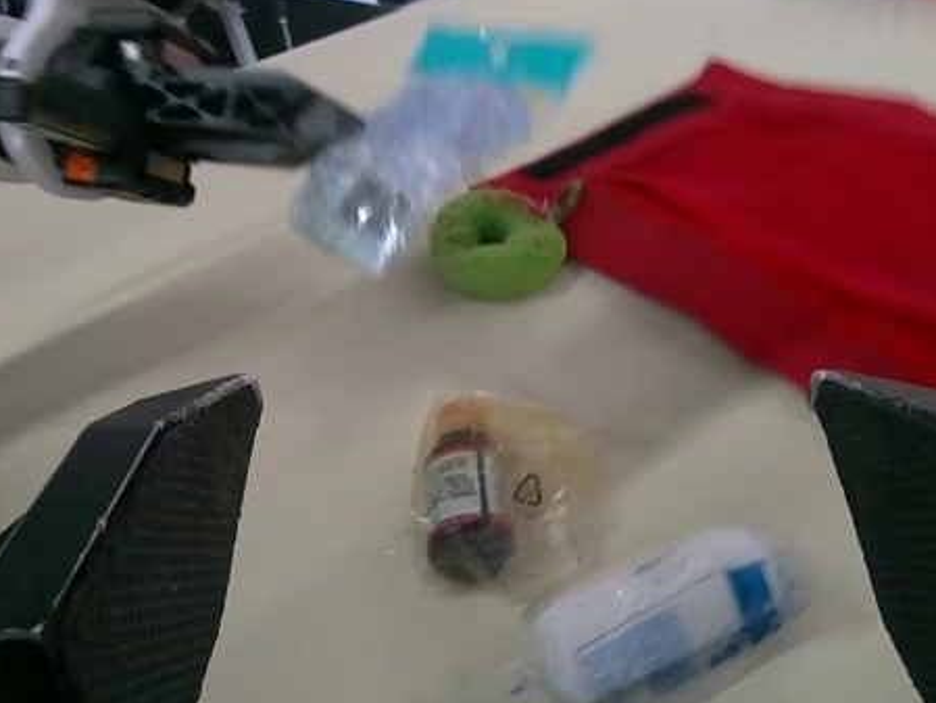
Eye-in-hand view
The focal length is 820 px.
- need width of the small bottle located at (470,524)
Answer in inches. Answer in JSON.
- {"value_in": 1.0}
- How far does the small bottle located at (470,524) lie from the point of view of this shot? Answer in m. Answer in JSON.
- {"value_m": 0.242}
